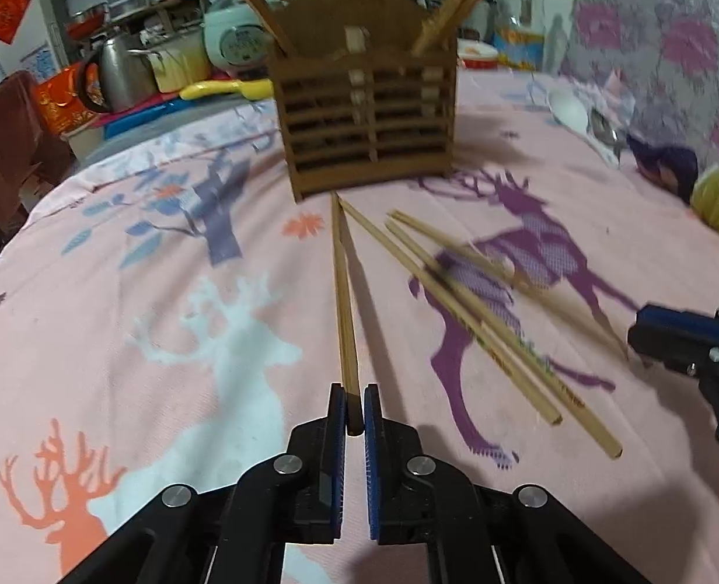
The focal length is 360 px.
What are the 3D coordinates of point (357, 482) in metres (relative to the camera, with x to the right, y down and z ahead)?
(-0.001, 0.079, 0.134)

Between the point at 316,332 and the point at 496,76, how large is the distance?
1.946 ft

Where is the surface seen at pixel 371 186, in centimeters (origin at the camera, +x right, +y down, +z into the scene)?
(1.0, -8.9, 29.4)

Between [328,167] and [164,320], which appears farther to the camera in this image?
[328,167]

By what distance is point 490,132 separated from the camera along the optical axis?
375 mm

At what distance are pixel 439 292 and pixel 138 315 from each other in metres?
0.189

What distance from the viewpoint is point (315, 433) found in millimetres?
93

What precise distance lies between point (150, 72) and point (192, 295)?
2.865ft

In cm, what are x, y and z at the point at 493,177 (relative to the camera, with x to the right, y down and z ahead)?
(12.1, -10.4, 29.7)

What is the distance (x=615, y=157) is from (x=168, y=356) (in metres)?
0.492

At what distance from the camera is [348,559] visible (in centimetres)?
11.1

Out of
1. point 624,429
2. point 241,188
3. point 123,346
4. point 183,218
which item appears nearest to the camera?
point 624,429

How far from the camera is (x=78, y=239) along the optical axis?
27.8 cm

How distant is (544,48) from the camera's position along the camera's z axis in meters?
0.555

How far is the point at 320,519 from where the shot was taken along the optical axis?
0.064 metres

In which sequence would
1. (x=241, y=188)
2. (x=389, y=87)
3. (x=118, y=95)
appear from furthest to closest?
1. (x=118, y=95)
2. (x=241, y=188)
3. (x=389, y=87)

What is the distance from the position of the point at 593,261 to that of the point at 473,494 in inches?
8.49

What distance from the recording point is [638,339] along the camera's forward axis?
0.131 m

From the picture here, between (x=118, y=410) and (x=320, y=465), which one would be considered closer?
(x=320, y=465)

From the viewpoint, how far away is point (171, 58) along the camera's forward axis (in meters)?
0.654

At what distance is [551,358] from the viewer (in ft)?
0.558

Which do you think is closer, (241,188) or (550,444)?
(550,444)

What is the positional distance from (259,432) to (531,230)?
0.226 metres
